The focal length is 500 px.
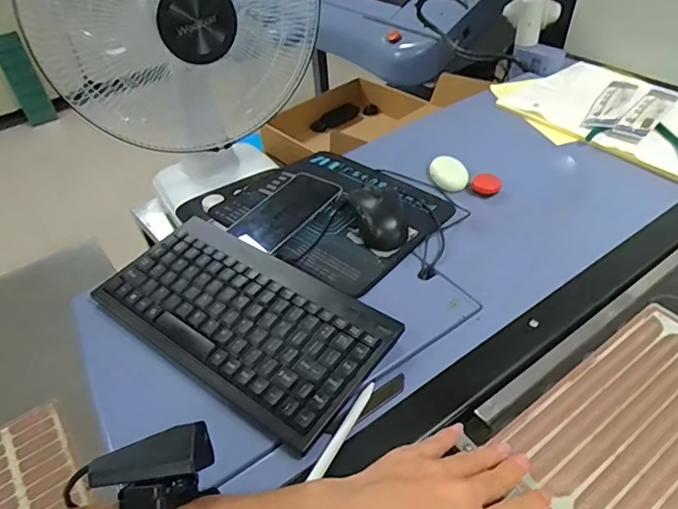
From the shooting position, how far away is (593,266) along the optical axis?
547 mm

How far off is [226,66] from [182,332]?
0.636m

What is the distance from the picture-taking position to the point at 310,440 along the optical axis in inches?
15.41

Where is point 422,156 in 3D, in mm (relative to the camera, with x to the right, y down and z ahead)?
(125, -146, 748)

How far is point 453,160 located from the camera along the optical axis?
729 millimetres

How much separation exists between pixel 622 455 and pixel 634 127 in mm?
519

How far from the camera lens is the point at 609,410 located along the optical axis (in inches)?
16.30

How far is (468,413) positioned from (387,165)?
0.410 meters

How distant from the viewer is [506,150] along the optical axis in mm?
745

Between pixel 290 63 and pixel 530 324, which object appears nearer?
pixel 530 324

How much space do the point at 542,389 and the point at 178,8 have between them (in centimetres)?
76.9

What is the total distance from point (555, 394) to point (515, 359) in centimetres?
4.5

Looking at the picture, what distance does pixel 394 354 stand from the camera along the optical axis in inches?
18.20

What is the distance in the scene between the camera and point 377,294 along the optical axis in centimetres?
52.9

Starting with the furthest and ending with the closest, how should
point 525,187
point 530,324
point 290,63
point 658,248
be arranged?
point 290,63, point 525,187, point 658,248, point 530,324

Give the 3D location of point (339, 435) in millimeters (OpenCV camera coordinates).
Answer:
(0, 145, 402)

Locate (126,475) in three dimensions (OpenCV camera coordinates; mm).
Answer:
(-129, 134, 303)

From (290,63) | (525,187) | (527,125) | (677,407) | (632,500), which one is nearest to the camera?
(632,500)

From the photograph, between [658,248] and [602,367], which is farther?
[658,248]

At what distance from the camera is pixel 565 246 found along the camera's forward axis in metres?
0.578

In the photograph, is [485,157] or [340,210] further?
[485,157]

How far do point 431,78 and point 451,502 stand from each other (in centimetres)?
152.4

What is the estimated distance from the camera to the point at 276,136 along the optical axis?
4.512ft
